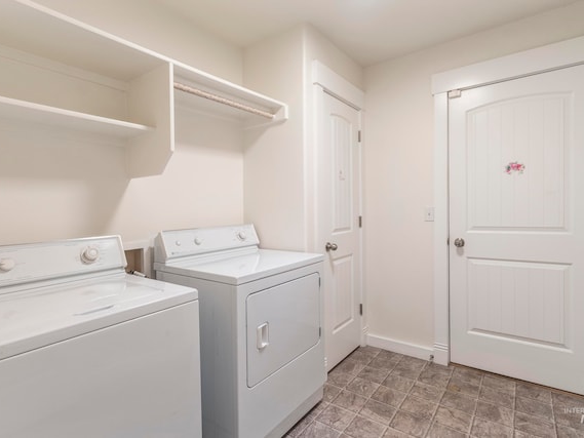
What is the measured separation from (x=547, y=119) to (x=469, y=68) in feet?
1.99

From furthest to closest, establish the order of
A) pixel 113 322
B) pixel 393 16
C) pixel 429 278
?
pixel 429 278 → pixel 393 16 → pixel 113 322

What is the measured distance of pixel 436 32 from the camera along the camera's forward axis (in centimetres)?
215

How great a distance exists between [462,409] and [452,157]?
1627mm

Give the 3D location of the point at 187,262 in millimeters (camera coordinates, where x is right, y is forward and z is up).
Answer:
(-557, 1691, -230)

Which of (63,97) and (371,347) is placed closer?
(63,97)

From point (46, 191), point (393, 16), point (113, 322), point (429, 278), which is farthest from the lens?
point (429, 278)

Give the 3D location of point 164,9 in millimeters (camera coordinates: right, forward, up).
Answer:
(-735, 1837, 1210)

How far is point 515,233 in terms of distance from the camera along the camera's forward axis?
2.07 m

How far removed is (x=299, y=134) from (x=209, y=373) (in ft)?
4.76

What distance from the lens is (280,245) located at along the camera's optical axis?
6.98 ft

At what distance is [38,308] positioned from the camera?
1.02 meters

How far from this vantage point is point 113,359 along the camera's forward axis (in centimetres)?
95

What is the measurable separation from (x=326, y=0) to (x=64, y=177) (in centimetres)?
168

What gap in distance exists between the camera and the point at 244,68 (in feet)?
7.68

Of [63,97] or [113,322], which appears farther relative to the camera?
[63,97]

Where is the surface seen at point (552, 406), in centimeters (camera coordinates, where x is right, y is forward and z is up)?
(150, 180, -108)

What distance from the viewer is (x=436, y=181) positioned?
91.5 inches

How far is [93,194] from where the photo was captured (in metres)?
1.59

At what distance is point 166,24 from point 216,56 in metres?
0.37

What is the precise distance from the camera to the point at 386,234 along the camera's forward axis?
8.52 ft

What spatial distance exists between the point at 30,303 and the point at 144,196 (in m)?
0.81

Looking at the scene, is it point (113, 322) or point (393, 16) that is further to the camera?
point (393, 16)
